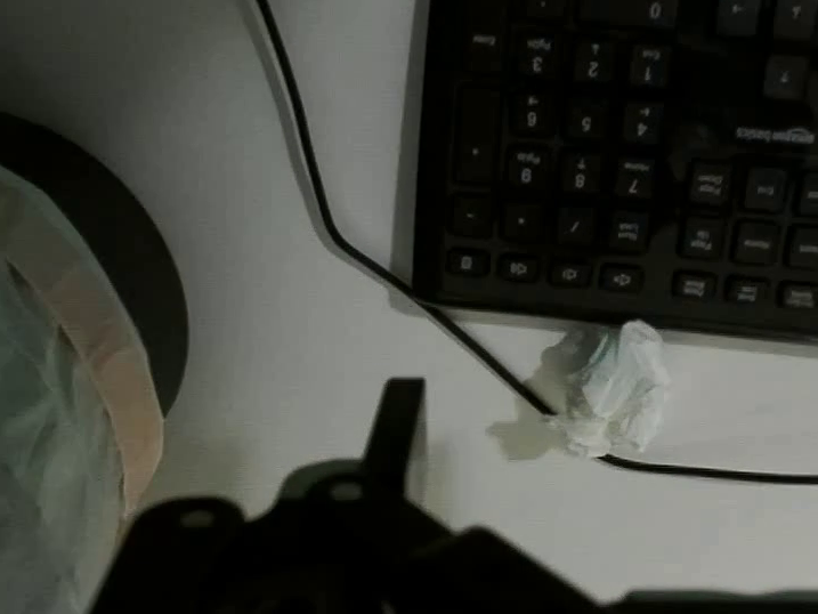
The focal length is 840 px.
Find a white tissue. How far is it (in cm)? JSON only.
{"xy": [610, 421], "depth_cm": 30.8}
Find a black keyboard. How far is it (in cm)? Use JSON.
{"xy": [787, 138], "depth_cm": 28.8}
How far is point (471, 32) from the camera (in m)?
0.287
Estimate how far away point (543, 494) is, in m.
0.367
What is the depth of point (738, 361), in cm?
33.6
